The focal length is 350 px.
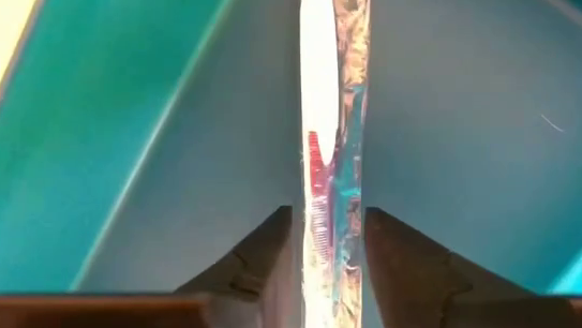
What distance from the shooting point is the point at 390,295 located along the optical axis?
84mm

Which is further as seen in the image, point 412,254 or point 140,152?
point 140,152

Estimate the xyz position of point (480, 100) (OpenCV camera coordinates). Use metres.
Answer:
(0.069, -0.023, 0.125)

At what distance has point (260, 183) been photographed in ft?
0.437

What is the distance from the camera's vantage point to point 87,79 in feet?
0.417

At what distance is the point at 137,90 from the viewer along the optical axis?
12.8cm

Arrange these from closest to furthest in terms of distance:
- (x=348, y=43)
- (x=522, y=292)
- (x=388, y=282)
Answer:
1. (x=522, y=292)
2. (x=388, y=282)
3. (x=348, y=43)

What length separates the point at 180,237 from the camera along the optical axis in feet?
0.453

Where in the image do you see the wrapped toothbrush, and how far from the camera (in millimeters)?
(326, 253), 118 millimeters

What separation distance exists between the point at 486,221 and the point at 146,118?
0.136 metres

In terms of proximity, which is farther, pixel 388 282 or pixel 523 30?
pixel 523 30

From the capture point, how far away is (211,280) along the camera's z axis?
0.205 ft

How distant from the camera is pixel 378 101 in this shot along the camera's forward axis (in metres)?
0.125

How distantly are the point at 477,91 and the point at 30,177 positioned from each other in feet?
0.561

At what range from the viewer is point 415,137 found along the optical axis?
0.420ft

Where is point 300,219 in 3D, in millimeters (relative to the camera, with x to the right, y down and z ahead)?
(4, 21, 135)

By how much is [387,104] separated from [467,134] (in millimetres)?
33

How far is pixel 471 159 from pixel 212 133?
97 mm

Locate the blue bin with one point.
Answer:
(151, 133)
